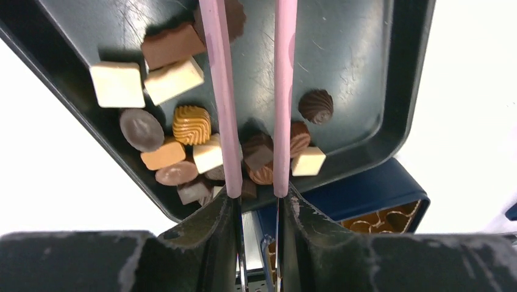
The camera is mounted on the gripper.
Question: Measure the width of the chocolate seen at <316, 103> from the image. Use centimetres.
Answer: roughly 2.8 cm

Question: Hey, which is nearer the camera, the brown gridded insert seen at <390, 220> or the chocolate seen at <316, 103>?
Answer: Going with the chocolate.

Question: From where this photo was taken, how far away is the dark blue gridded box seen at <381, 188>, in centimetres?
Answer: The dark blue gridded box seen at <381, 188> sits about 26.9 cm away.

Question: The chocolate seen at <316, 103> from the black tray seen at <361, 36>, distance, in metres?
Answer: It's about 0.060 m.

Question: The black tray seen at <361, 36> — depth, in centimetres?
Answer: I'd estimate 19.9 cm.

